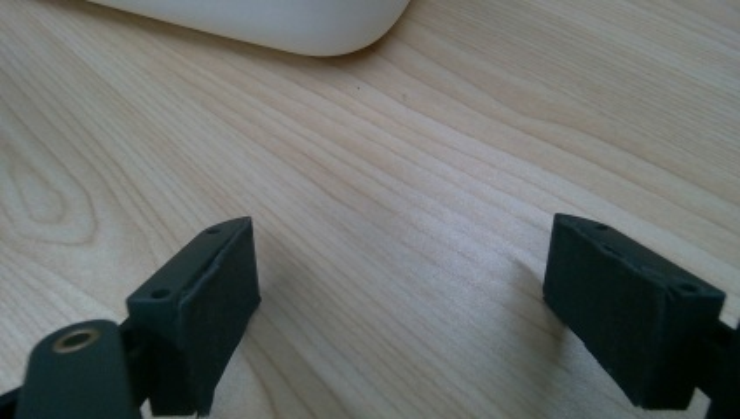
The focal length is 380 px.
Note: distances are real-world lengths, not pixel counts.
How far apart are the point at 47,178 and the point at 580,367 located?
0.169 meters

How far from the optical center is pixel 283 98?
0.141 meters

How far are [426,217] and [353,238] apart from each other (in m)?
0.024

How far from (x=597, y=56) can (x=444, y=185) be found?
0.302 ft

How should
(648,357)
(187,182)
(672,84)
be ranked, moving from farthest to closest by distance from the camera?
(672,84) → (187,182) → (648,357)

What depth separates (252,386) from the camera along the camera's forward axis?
0.312 feet

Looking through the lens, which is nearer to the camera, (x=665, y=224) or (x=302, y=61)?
(x=665, y=224)

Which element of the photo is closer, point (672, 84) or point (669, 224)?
point (669, 224)

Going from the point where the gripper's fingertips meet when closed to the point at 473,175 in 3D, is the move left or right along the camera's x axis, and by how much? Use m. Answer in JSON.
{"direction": "right", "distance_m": 0.026}

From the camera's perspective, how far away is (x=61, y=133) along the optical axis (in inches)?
5.18

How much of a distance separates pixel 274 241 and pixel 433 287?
4.9 cm

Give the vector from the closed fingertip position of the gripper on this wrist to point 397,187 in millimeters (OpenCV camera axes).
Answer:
(0, -13, 11)

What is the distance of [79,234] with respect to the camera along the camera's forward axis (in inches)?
4.46

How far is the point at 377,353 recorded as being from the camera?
0.325 feet

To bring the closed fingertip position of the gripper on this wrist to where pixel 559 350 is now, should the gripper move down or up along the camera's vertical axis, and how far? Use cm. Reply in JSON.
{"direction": "down", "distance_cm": 3.1}

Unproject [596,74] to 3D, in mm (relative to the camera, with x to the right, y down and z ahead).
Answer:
(89, -53, 148)

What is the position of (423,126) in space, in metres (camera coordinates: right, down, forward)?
(0.019, -0.029, 0.135)

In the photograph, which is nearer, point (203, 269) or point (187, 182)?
point (203, 269)

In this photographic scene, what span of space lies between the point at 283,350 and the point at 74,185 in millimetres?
88

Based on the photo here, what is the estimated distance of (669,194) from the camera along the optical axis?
0.122m

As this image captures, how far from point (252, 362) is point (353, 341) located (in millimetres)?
27

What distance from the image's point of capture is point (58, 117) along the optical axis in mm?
135

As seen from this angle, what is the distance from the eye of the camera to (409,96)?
0.142 metres

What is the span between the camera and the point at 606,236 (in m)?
0.075

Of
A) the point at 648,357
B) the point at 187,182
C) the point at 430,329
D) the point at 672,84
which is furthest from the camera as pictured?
the point at 672,84

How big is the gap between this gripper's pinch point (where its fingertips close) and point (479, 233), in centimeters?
2.5

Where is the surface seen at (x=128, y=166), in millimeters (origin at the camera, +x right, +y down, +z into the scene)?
(-80, -14, 125)
